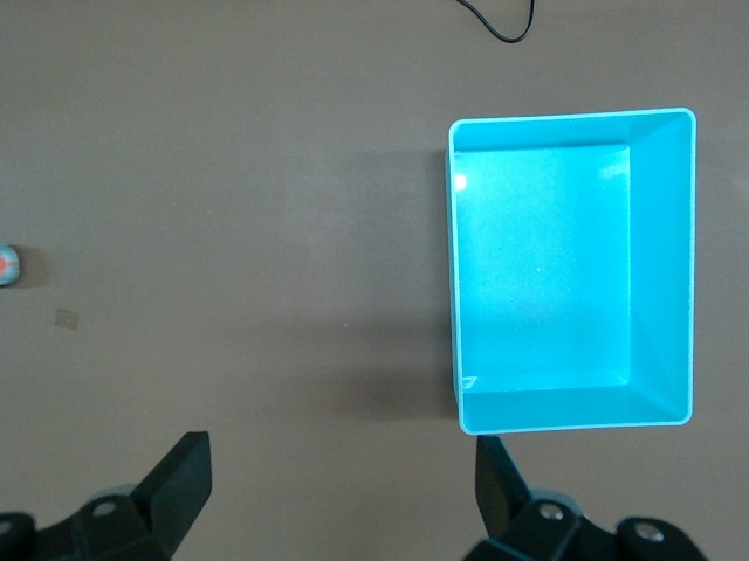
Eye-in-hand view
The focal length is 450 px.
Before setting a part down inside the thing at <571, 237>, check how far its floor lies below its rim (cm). Approximately 10 cm
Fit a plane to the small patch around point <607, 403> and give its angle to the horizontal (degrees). Approximately 86°
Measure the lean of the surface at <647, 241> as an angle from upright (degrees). Approximately 0°
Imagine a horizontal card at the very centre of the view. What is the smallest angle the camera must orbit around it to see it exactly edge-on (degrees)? Approximately 85°
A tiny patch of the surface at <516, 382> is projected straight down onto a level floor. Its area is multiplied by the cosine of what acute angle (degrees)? Approximately 2°
